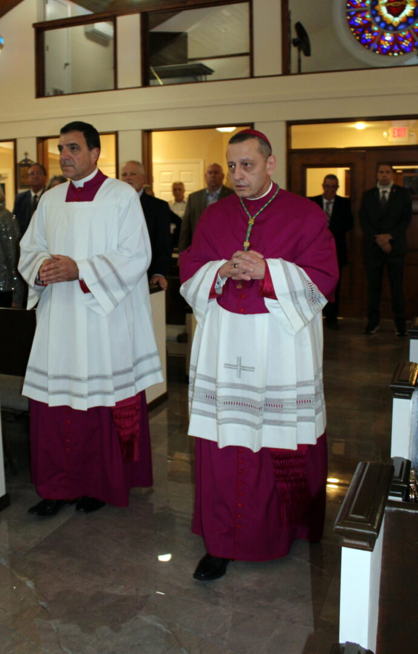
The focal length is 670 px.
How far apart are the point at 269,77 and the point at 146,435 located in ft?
22.2

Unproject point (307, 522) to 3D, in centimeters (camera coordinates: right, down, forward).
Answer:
(43, 85, 290)

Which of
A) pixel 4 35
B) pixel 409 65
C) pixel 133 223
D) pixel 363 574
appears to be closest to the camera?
pixel 363 574

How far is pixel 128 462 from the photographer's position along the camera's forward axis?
11.0 ft

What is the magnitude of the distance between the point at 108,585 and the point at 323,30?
27.1 feet

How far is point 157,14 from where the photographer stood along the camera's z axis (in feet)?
31.3

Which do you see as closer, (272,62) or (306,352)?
(306,352)

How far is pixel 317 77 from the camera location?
28.3 feet

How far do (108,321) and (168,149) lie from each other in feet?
33.2

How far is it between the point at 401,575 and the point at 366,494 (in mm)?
217

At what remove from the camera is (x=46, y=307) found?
3227 millimetres

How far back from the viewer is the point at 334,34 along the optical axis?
888 centimetres

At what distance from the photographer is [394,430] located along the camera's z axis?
7.23 feet

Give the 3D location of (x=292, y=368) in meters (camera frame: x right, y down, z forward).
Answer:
(0.32, 0.16, 2.57)

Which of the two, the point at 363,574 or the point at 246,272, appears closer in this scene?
the point at 363,574

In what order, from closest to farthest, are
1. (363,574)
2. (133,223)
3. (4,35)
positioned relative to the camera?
(363,574)
(133,223)
(4,35)

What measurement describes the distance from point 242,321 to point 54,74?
8.99 m

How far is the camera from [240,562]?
2811 millimetres

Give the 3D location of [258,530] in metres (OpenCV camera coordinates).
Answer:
(0.20, 0.82, 2.68)

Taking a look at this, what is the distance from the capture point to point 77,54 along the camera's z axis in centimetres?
1009

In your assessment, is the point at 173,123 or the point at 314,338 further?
the point at 173,123

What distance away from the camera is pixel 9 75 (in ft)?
34.2

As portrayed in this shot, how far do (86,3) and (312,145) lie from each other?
4.30m
